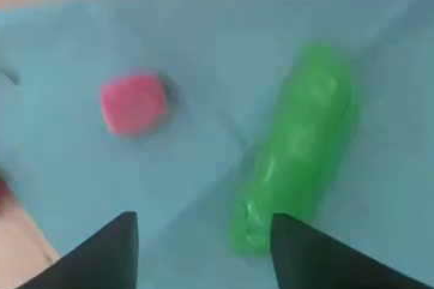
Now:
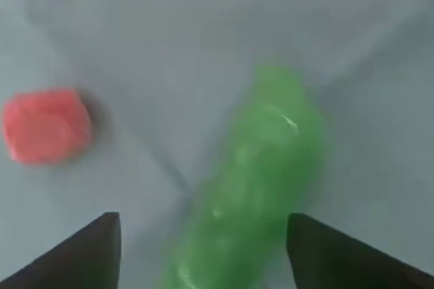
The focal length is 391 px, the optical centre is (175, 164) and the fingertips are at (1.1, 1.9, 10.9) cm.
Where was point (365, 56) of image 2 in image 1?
[391, 26]
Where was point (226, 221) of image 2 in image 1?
[281, 166]
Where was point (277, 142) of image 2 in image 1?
[319, 103]
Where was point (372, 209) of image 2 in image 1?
[401, 152]
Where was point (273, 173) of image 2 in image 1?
[316, 128]
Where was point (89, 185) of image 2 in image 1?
[167, 149]
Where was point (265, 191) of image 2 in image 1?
[309, 143]
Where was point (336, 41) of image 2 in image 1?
[366, 16]
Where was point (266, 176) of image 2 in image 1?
[310, 132]
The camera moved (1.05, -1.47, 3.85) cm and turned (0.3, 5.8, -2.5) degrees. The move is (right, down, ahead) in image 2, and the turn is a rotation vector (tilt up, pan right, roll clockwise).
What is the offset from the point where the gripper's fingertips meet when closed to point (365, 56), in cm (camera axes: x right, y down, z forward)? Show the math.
In image 1: (391, 26)
Lens distortion: small, but there's too little parallax to triangulate reliably
Depth ≈ 12.6 cm
Right of the camera = (x − centre x) × depth ÷ focal length = (365 − 175) × 12.6 ÷ 391 = 6.1 cm
Down from the camera = (y − centre y) × depth ÷ focal length = (56 − 164) × 12.6 ÷ 391 = -3.5 cm
From the fingertips = (right, down, depth) − fingertips = (6.1, -3.5, 12.6) − (1.1, 1.9, 10.9) = (5.0, -5.4, 1.7) cm
If I closed now, would that point be between the fingertips? no
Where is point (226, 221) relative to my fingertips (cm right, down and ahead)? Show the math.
In image 1: (281, 166)
Lens distortion: small
Without the rotation = (281, 166) rotated by (-0.3, -5.8, 2.5) degrees = (239, 172)
Disparity in y = 172 − 221 = -49 px
Pixels from centre = 172 − 164 = 8 px
Depth = (focal length × move down − pixels from centre × move ahead) ÷ disparity = (391 × (-1.47) − 8 × 3.85) ÷ (-49) = (-574.77 − 30.8) ÷ (-49) = -605.57 ÷ (-49) = 12.4 cm
Right of the camera = (x − centre x) × depth ÷ focal length = (226 − 175) × 12.4 ÷ 391 = 1.6 cm
Down from the camera = (y − centre y) × depth ÷ focal length = (221 − 164) × 12.4 ÷ 391 = 1.8 cm
From the fingertips = (right, down, depth) − fingertips = (1.6, 1.8, 12.4) − (1.1, 1.9, 10.9) = (0.5, -0.1, 1.5) cm
If I closed now, would that point be between the fingertips? maybe
